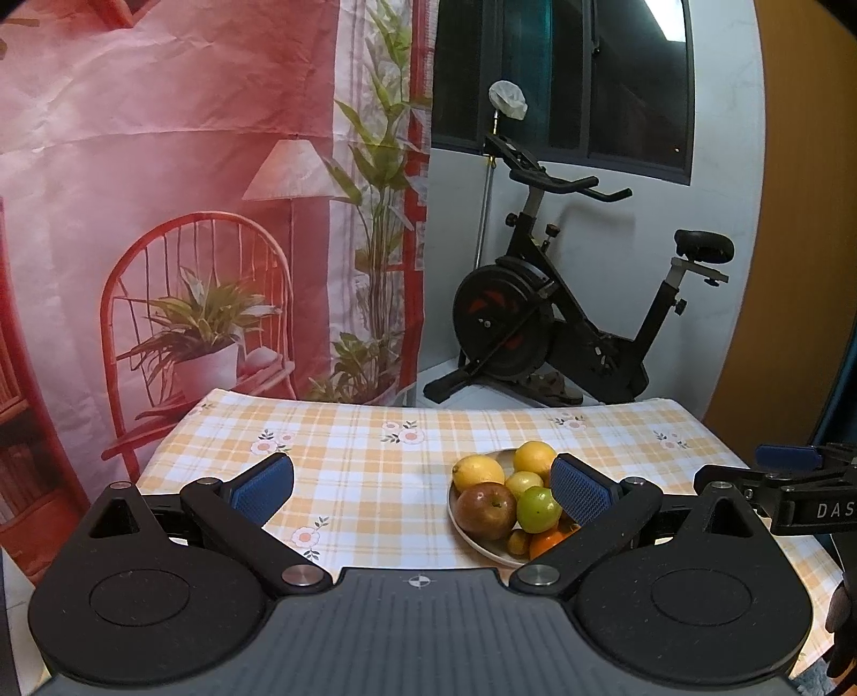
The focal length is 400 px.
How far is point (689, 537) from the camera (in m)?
0.061
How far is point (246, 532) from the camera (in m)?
0.072
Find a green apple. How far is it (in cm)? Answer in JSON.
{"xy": [540, 511], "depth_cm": 34.9}
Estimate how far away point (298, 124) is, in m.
0.648
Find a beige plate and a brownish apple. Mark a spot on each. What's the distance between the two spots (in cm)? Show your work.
Beige plate: pixel (492, 549), depth ≈ 38.0 cm
Brownish apple: pixel (486, 513), depth ≈ 36.5 cm
Difference in the image plane ≈ 4.9 cm
Depth difference = 38.0 - 36.5 = 1.5 cm
Distance = sqrt(difference in the image plane^2 + depth difference^2) = sqrt(4.9^2 + 1.5^2) = 5.1 cm
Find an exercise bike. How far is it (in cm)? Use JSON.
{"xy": [507, 325], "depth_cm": 151.1}
